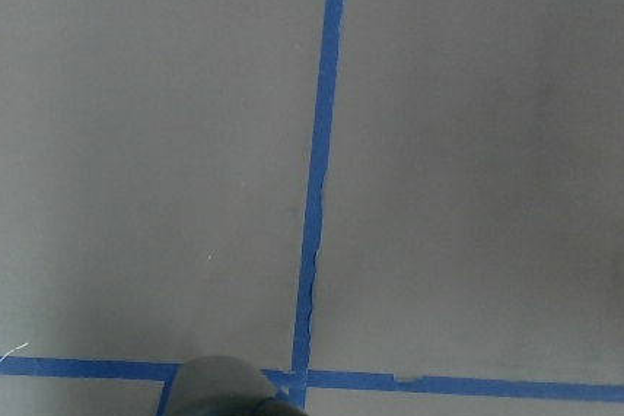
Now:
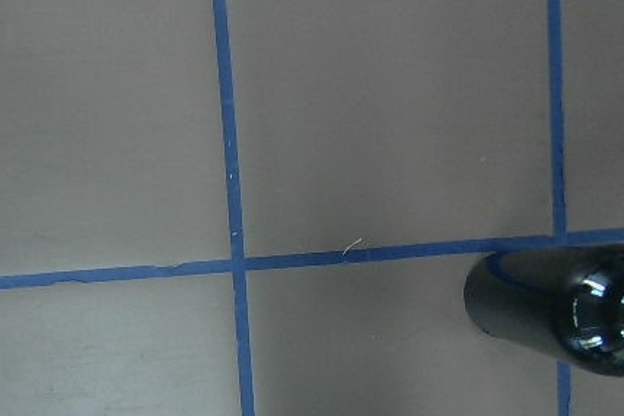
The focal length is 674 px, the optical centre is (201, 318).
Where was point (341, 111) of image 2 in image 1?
[17, 159]
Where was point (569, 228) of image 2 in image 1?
[312, 365]
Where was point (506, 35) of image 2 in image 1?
[260, 92]
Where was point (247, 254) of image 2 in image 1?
out of view
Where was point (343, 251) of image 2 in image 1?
[0, 357]
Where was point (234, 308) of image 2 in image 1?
out of view
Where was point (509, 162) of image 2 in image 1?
[243, 266]
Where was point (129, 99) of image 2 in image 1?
out of view
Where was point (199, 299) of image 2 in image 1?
out of view
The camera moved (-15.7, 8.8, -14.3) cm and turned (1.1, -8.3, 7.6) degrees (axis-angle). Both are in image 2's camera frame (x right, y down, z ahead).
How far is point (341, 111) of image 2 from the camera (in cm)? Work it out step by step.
Same point in image 1: (17, 159)
Lens distortion: small
Corrected for the turn = (17, 159) rotated by (-1.1, 8.3, -7.6) degrees = (101, 196)
Shift in x = 101 − 341 = -240 px
Pixels from centre = 101 − 201 = -100 px
Depth = (focal length × move right − pixels from centre × move ahead) ÷ shift = (674 × (-15.7) − (-100) × (-14.3)) ÷ (-240) = (-10581.8 − 1430) ÷ (-240) = -12011.8 ÷ (-240) = 50.0 cm
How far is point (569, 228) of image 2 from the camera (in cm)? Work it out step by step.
Same point in image 1: (312, 365)
Lens distortion: small
Corrected for the turn = (312, 365) rotated by (-1.1, 8.3, -7.6) degrees = (422, 358)
Shift in x = 422 − 569 = -147 px
Pixels from centre = 422 − 201 = 221 px
Depth = (focal length × move right − pixels from centre × move ahead) ÷ shift = (674 × (-15.7) − 221 × (-14.3)) ÷ (-147) = (-10581.8 − (-3160.3)) ÷ (-147) = -7421.5 ÷ (-147) = 50.5 cm
